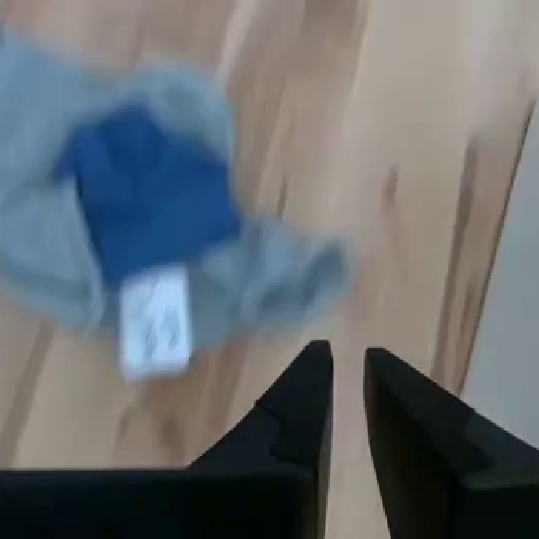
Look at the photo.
Between saying the white paper tag @ [154, 301] is on the photo's right and saying it is on the photo's left, which is accurate, the second or the first?

The second

If the gripper's shell got scuffed by the white paper tag @ [154, 301], which side, right or left in the camera's view, would the scuff least likely be on?

Right

